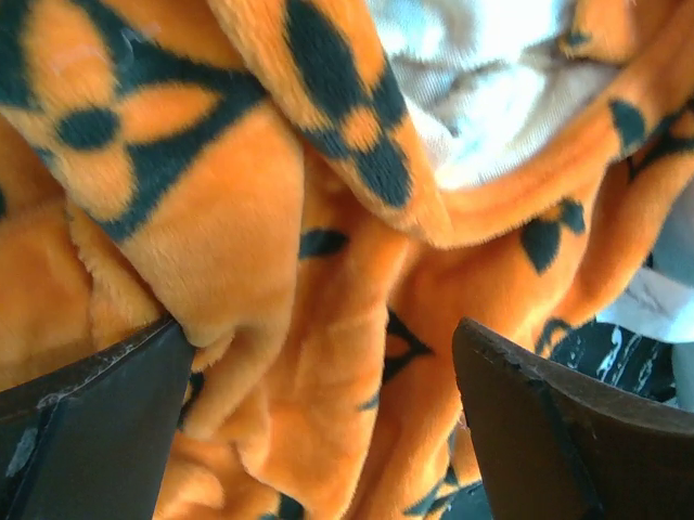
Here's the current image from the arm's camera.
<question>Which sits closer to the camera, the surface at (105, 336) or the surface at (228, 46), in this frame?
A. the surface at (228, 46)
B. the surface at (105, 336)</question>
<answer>A.</answer>
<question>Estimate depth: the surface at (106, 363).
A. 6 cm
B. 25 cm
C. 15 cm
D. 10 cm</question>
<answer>D.</answer>
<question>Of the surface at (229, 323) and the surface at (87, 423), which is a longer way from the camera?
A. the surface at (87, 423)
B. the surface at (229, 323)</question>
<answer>B.</answer>
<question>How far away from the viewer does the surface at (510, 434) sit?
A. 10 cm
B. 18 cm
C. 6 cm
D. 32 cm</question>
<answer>A.</answer>
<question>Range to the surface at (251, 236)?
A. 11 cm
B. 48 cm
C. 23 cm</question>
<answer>A.</answer>
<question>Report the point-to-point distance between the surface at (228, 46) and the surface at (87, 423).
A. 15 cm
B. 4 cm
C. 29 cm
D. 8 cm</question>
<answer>D.</answer>
